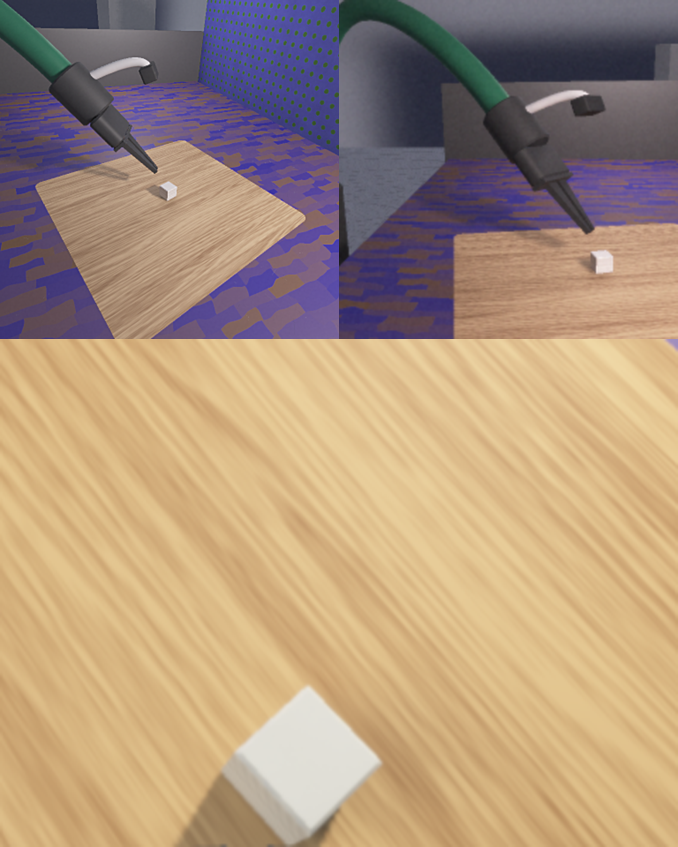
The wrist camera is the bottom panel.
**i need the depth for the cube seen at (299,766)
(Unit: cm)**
about 18.2 cm

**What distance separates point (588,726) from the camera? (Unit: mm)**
about 231 mm

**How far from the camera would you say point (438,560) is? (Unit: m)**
about 0.238 m

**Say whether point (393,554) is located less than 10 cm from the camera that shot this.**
no

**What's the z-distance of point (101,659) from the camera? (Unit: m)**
about 0.201 m

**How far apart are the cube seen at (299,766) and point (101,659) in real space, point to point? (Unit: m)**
about 0.057 m

